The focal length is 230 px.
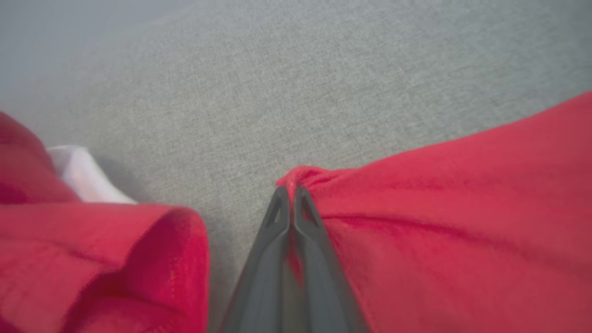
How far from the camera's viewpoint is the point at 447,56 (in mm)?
123

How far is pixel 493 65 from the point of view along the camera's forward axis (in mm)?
117

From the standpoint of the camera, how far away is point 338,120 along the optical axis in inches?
4.57

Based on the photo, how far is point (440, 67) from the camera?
0.396 feet

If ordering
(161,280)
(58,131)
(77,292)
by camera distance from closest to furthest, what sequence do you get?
(77,292)
(161,280)
(58,131)

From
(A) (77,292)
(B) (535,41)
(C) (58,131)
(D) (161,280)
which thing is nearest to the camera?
(A) (77,292)

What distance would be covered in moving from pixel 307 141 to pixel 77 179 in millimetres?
104

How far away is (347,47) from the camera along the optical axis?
0.446 ft

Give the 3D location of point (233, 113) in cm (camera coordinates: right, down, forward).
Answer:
(-3.5, -3.5, 12.8)

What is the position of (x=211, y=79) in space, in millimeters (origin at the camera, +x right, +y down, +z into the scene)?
(-54, -61, 142)

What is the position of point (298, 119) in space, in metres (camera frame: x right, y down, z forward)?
(0.001, -0.030, 0.120)

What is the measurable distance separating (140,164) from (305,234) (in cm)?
10.5

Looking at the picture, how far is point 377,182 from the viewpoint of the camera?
0.10m

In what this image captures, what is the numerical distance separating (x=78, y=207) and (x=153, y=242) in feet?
0.09

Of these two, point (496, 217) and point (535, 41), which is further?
point (535, 41)

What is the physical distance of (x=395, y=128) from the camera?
0.362 ft

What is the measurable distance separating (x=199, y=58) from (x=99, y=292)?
0.477ft

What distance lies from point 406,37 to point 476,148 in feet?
0.26

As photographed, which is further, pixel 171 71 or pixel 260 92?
pixel 171 71

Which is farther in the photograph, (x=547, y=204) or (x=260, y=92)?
(x=260, y=92)

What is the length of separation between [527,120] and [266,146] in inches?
4.89

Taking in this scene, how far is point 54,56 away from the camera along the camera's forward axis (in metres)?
0.19

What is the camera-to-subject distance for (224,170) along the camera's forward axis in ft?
0.37
